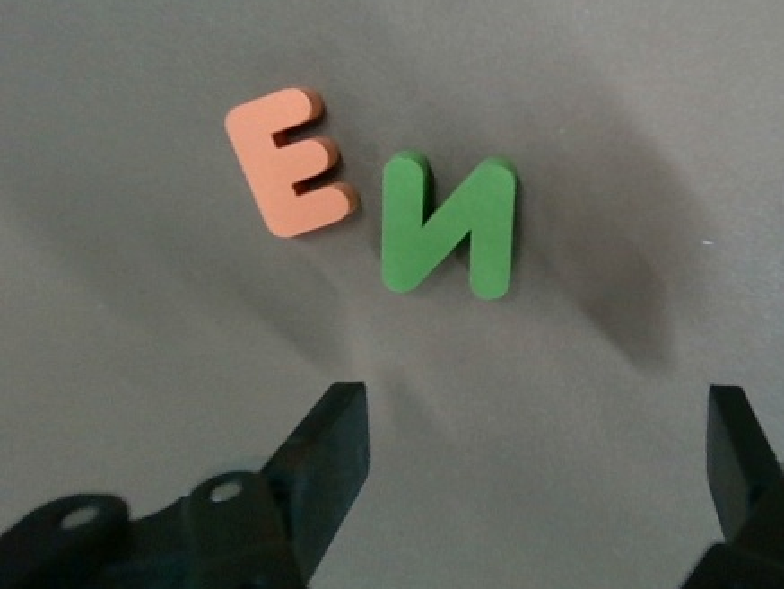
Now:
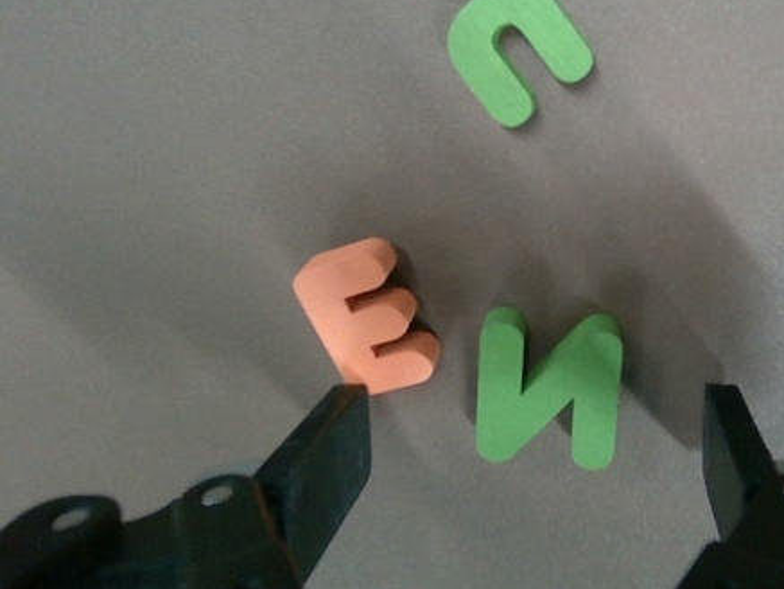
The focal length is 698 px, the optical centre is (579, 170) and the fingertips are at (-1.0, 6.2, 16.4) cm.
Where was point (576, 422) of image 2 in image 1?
[473, 253]
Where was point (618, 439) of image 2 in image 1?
[514, 275]
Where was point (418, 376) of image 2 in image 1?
[336, 213]
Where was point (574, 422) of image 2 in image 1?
[472, 254]
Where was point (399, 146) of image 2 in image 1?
out of view
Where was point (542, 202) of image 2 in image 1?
[443, 50]
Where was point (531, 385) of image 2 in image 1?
[431, 217]
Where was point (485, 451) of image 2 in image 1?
[390, 282]
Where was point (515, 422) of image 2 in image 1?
[417, 254]
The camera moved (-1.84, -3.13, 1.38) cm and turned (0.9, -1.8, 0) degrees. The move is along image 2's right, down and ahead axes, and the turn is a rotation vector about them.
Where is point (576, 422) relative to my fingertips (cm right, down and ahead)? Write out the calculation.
In image 1: (473, 253)
Lens distortion: small
Corrected for the turn = (473, 253) rotated by (-0.9, 1.8, 0) degrees = (495, 264)
Disparity in y = 264 - 422 = -158 px
Pixels from centre = 264 - 170 = 94 px
Depth = (focal length · move down - pixels from centre · move ahead) / disparity = (698 · (-3.13) - 94 · 1.38) / (-158) = (-2184.74 - 129.72) / (-158) = -2314.46 / (-158) = 14.6 cm
Right of the camera = (x - centre x) · depth / focal length = (576 - 579) · 14.6 / 698 = -0.1 cm
Down from the camera = (y - centre y) · depth / focal length = (422 - 170) · 14.6 / 698 = 5.3 cm
Offset = (right, down, depth) - fingertips = (-0.1, 5.3, 14.6) - (-1.0, 6.2, 16.4) = (0.9, -0.9, -1.8) cm
Would the fingertips close on that exact spot? maybe
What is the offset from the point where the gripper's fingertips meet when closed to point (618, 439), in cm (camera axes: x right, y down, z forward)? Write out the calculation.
In image 1: (514, 275)
Lens distortion: small
Corrected for the turn = (514, 275) rotated by (-0.9, 1.8, 0) degrees = (536, 286)
Disparity in y = 286 - 439 = -153 px
Pixels from centre = 286 - 170 = 116 px
Depth = (focal length · move down - pixels from centre · move ahead) / disparity = (698 · (-3.13) - 116 · 1.38) / (-153) = (-2184.74 - 160.08) / (-153) = -2344.82 / (-153) = 15.3 cm
Right of the camera = (x - centre x) · depth / focal length = (618 - 579) · 15.3 / 698 = 0.9 cm
Down from the camera = (y - centre y) · depth / focal length = (439 - 170) · 15.3 / 698 = 5.9 cm
Offset = (right, down, depth) - fingertips = (0.9, 5.9, 15.3) - (-1.0, 6.2, 16.4) = (1.9, -0.3, -1.1) cm
Would the fingertips close on that exact spot? yes
